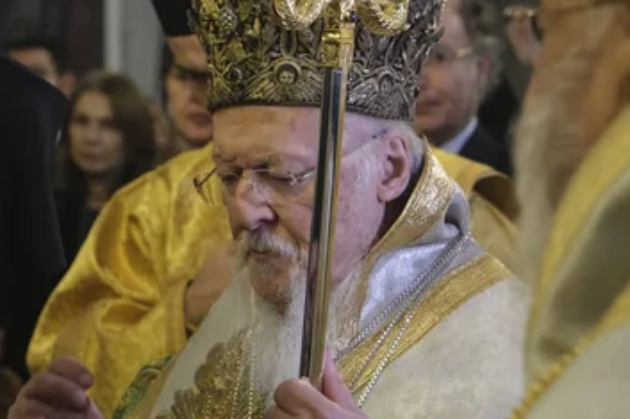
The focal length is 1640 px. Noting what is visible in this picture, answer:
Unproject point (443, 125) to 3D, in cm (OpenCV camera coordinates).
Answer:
(32, -21, 403)

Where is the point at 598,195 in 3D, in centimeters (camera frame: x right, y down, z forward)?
(20, -1, 114)

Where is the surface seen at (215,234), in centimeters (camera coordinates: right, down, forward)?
(-22, 5, 359)

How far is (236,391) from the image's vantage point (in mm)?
2420

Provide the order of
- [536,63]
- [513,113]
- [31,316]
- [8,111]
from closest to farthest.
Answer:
[536,63], [8,111], [31,316], [513,113]

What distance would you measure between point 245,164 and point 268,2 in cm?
25

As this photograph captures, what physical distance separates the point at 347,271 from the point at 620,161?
47.8 inches

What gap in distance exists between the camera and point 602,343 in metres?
1.12

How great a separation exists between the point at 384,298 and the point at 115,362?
4.31ft

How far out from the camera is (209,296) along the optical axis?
3.20 meters

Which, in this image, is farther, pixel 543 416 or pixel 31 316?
pixel 31 316

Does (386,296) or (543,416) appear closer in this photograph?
(543,416)

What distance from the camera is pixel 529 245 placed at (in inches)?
52.8

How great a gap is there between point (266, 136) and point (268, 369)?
0.34 meters

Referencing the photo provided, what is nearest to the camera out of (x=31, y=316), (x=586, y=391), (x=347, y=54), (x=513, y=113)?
(x=586, y=391)

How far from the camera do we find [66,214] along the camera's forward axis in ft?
15.6

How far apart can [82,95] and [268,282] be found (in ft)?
9.61

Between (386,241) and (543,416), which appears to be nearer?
(543,416)

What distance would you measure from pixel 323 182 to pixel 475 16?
219 centimetres

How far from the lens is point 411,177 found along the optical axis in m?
2.37

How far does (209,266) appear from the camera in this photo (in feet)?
10.8

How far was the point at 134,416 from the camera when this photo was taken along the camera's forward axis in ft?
8.38

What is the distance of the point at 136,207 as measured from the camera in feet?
12.6
